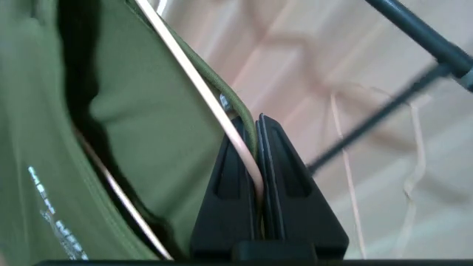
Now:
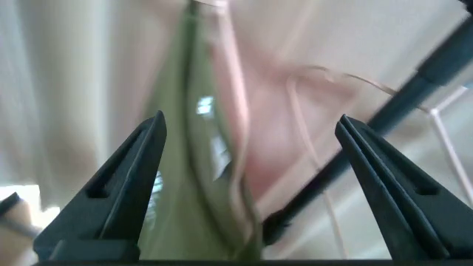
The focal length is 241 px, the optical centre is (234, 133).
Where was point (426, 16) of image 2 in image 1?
[431, 63]
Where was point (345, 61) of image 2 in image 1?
[373, 82]
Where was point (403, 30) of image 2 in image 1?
[415, 69]
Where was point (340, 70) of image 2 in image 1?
[368, 87]
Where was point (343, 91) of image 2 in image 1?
[367, 103]
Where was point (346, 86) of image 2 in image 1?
[370, 100]
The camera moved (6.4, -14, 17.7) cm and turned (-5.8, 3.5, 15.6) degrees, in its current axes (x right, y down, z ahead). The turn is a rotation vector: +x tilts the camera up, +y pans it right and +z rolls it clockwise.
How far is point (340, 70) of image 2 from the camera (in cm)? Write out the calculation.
Match in image 1: (368, 87)
Lens distortion: small
Corrected for the turn = (368, 87) rotated by (5.8, -3.5, -15.6) degrees = (333, 30)
Parallax in y = 30 - 70 = -40 px
Pixels from centre = 30 - 133 = -103 px
Depth = (focal length × move down - pixels from centre × move ahead) / parallax = (241 × (-14) - (-103) × 17.7) / (-40) = (-3374 - (-1823.1)) / (-40) = -1550.9 / (-40) = 38.8 cm
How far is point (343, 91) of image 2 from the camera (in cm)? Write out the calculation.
Match in image 1: (367, 103)
Lens distortion: small
Corrected for the turn = (367, 103) rotated by (5.8, -3.5, -15.6) degrees = (336, 47)
Parallax in y = 47 - 91 = -44 px
Pixels from centre = 47 - 133 = -86 px
Depth = (focal length × move down - pixels from centre × move ahead) / parallax = (241 × (-14) - (-86) × 17.7) / (-44) = (-3374 - (-1522.2)) / (-44) = -1851.8 / (-44) = 42.1 cm
